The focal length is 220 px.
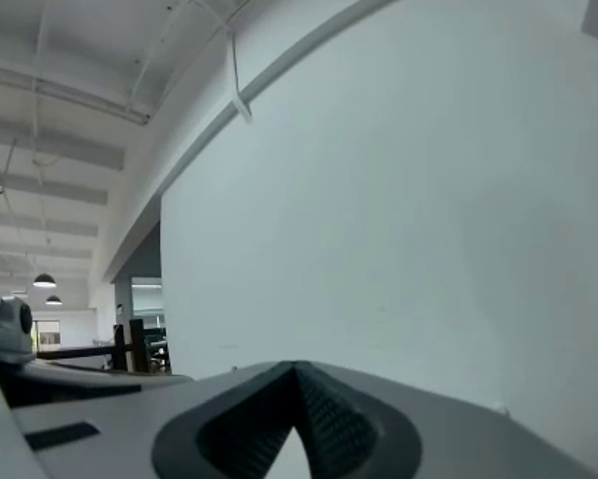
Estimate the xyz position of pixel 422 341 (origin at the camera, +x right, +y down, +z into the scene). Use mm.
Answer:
(282, 230, 438)

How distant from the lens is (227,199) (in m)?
0.96

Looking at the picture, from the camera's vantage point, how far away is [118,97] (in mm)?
1688

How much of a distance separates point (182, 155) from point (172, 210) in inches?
14.63

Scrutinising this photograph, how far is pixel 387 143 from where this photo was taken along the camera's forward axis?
0.55 metres

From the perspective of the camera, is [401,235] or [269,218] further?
[269,218]

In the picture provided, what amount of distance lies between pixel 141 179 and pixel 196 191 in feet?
3.92

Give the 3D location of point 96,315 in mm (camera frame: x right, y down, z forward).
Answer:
(-4468, 1620, 3687)

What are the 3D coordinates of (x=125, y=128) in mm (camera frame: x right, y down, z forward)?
(-2134, -1399, 2178)

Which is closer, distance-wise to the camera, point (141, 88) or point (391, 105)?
point (391, 105)

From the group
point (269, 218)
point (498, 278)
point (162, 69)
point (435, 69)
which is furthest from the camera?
point (162, 69)

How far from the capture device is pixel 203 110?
1179 millimetres

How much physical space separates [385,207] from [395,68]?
0.45 metres

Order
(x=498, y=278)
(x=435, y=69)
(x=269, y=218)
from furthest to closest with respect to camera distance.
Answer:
(x=269, y=218) > (x=435, y=69) > (x=498, y=278)

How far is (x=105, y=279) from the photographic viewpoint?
131.49 inches

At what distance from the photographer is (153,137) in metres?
1.84

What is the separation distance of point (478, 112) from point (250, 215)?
31.09 inches

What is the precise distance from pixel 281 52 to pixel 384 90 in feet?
1.76

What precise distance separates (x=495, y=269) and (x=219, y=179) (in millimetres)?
1085

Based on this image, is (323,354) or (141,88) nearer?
(323,354)

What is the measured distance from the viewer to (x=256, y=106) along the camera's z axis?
93.9 cm

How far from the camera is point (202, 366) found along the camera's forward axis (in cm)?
94.3

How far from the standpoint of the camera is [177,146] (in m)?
1.36
